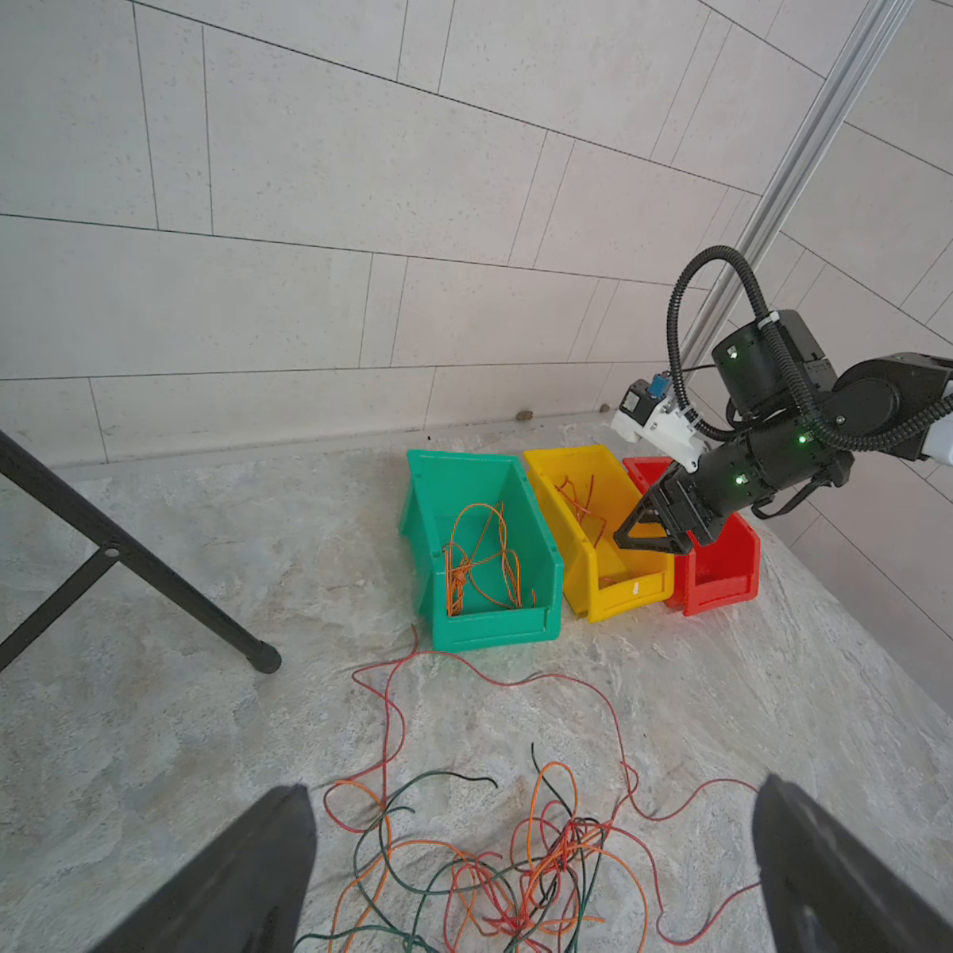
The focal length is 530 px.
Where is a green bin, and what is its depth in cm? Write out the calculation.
Location: (456, 481)
Endpoints: (469, 454), (494, 646)
Apparent size = √((494 − 469)² + (646 − 454)²) = 194 px
Physical size ≈ 18.4 cm
Distance from the camera = focal length × physical size ÷ apparent size = 530 × 18.4 ÷ 194 = 50.3 cm
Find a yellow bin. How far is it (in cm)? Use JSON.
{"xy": [588, 494], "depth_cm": 65.6}
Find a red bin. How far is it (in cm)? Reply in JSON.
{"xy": [710, 587], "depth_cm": 58.4}
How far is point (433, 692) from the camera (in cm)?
43.9
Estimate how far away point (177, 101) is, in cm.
36.8
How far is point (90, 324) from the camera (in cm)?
43.2
